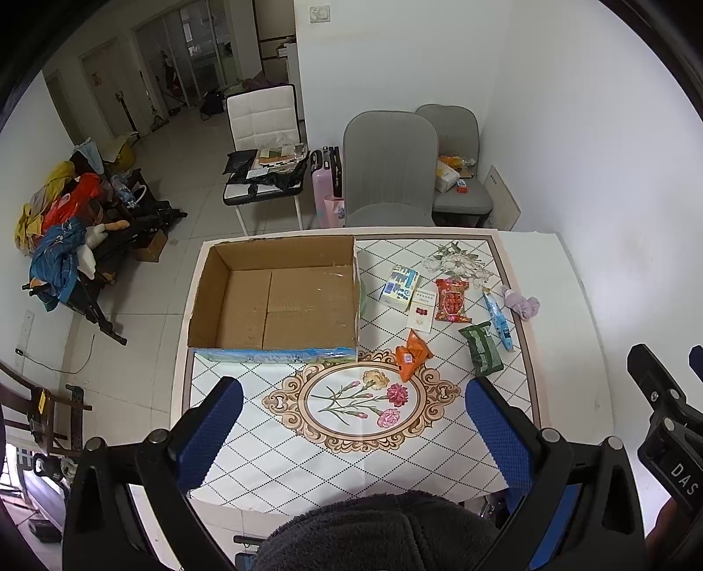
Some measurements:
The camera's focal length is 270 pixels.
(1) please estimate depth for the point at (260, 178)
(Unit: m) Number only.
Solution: 1.22
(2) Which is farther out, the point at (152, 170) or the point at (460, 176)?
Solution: point at (152, 170)
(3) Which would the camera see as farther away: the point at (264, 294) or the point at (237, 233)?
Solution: point at (237, 233)
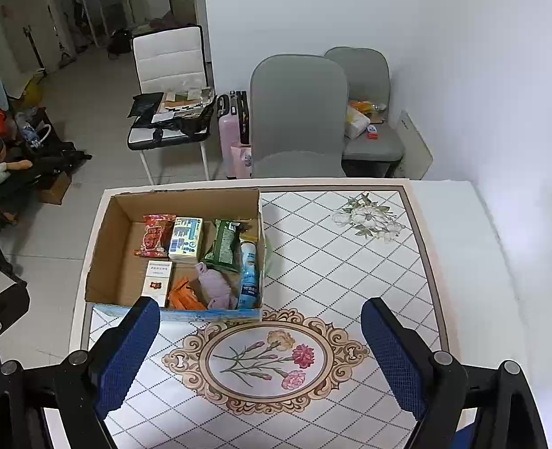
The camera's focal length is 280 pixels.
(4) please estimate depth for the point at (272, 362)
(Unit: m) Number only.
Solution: 0.48
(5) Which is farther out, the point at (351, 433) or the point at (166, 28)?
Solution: point at (166, 28)
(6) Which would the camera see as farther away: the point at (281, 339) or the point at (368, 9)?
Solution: point at (368, 9)
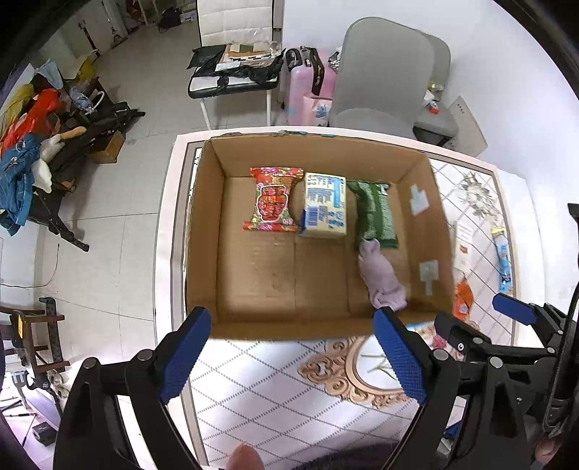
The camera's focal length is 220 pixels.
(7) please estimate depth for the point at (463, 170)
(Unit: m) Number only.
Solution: 0.42
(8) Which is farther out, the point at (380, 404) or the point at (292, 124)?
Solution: point at (292, 124)
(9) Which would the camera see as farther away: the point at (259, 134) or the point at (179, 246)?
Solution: point at (179, 246)
